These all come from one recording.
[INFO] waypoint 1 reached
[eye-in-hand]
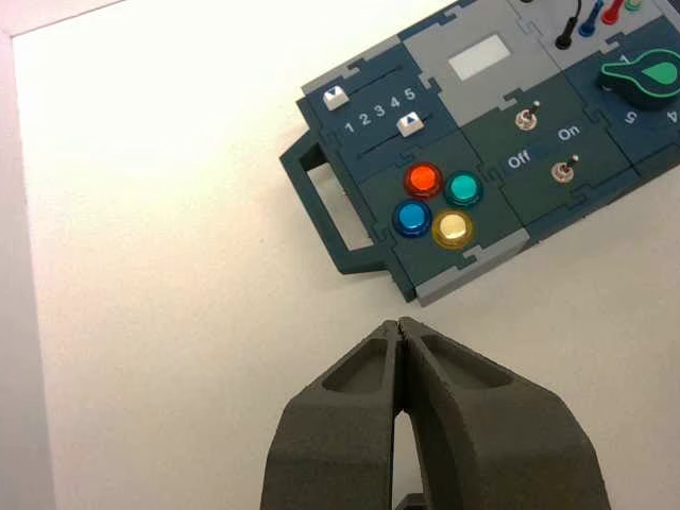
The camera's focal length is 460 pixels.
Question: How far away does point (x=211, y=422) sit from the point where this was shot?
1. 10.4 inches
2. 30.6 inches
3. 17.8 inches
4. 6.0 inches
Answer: 3. 17.8 inches

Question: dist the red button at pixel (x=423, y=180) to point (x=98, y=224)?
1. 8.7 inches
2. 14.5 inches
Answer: 2. 14.5 inches

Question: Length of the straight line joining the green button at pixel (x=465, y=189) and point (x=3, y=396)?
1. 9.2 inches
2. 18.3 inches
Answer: 2. 18.3 inches

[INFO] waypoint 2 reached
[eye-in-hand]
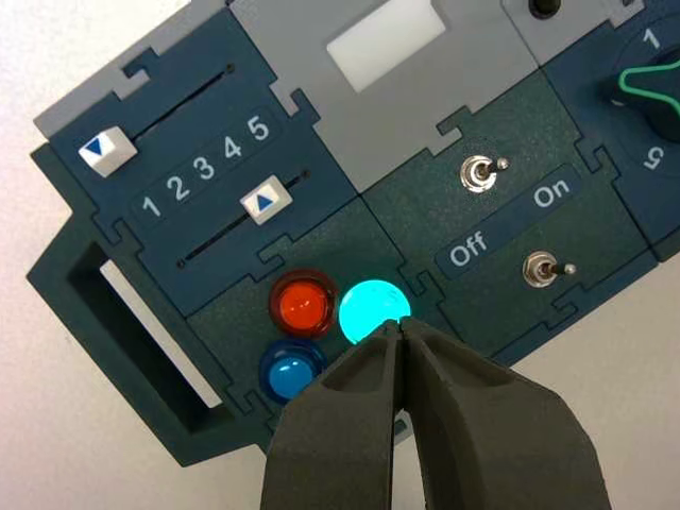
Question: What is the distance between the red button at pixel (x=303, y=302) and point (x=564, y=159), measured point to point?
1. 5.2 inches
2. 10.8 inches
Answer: 1. 5.2 inches

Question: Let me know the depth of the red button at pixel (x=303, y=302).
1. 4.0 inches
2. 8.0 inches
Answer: 2. 8.0 inches

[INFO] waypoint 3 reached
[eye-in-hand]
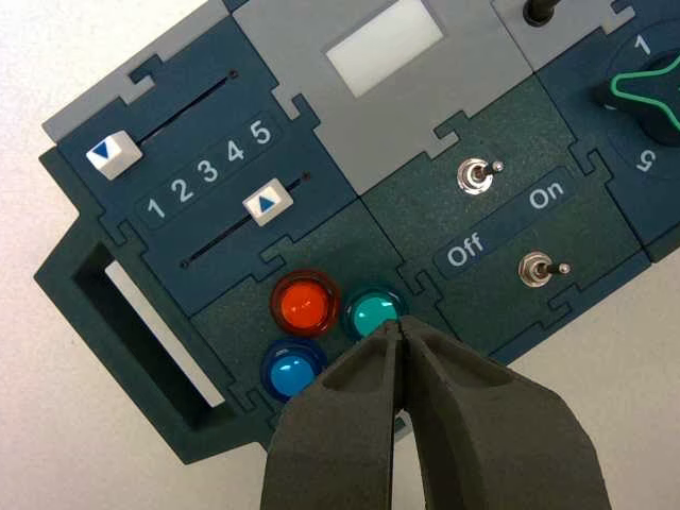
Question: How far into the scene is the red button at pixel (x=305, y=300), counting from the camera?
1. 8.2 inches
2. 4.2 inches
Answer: 1. 8.2 inches

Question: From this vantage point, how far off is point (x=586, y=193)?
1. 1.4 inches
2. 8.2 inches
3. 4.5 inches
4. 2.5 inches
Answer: 2. 8.2 inches

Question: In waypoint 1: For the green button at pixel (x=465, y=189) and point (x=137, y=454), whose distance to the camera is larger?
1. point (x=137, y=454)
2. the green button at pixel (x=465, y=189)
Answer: 1. point (x=137, y=454)

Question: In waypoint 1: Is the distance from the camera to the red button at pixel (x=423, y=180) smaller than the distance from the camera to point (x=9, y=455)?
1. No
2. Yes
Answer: 2. Yes

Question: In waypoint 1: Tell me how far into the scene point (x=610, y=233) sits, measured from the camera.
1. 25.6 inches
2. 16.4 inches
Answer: 2. 16.4 inches

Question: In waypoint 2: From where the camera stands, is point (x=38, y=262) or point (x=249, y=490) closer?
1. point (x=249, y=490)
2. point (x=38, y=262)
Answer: 2. point (x=38, y=262)

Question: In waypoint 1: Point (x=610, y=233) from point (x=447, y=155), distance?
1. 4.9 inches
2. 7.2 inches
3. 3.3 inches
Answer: 2. 7.2 inches

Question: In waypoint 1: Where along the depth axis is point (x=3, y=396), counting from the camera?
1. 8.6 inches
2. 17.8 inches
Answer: 2. 17.8 inches

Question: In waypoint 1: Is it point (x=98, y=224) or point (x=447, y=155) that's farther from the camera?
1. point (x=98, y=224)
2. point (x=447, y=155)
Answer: 1. point (x=98, y=224)

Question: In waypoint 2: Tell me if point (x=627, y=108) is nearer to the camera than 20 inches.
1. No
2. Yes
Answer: 2. Yes

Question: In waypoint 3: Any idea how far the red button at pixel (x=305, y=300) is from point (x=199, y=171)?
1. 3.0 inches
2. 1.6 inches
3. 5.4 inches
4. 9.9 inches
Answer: 1. 3.0 inches

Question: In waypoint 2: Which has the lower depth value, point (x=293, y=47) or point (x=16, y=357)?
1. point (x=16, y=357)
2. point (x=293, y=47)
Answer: 2. point (x=293, y=47)

